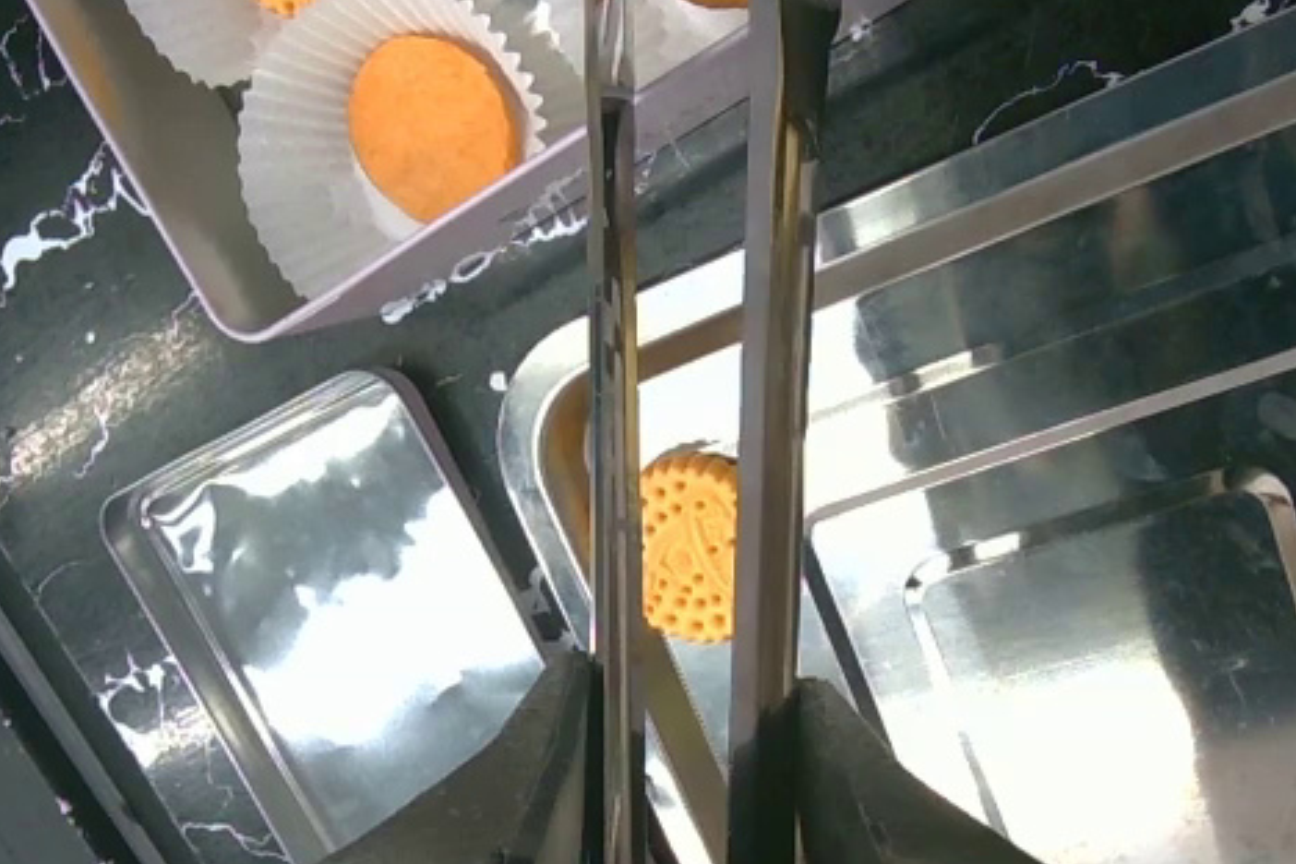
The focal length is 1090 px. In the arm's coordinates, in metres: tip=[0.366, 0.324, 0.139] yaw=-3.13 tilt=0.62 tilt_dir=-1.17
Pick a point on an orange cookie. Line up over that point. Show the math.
Orange cookie: at (688, 491)
Spot straight below the gripper: (842, 480)
Offset right in the picture ≈ -0.036 m
Offset up in the picture ≈ -0.002 m
Picture right, in the arm's axes = (cos(yaw), sin(yaw)) = (cos(-3.13), sin(-3.13)) = (-1.000, -0.012)
Picture up, in the arm's axes = (-sin(yaw), cos(yaw)) = (0.012, -1.000)
Move = offset right * picture right + offset up * picture up = -0.036 * (-1.000, -0.012) + (-0.002) * (0.012, -1.000) = (0.036, 0.002) m
New position = tip + move = (0.366, 0.324) + (0.036, 0.002) = (0.402, 0.326) m
Length of the move = sqrt(0.036^2 + 0.002^2) = 0.036 m
Lined up before moving (within 0.02 m)? 0.036 >= 0.02, so no
